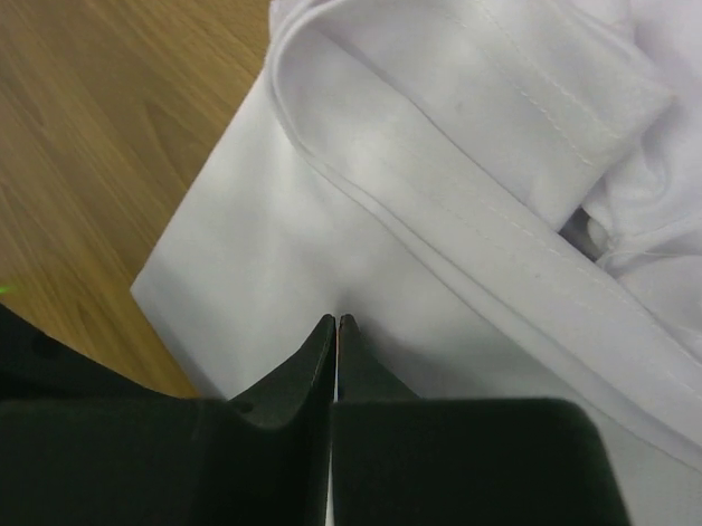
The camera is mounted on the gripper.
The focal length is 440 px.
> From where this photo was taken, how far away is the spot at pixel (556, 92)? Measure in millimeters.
around 110 mm
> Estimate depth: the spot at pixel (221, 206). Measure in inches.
around 7.4 in
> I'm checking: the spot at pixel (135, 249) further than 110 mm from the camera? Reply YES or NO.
YES
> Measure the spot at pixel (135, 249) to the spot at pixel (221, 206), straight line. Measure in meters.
around 0.071 m
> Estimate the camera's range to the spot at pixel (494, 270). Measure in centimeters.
around 12.4 cm
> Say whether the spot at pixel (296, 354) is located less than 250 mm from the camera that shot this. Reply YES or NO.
YES
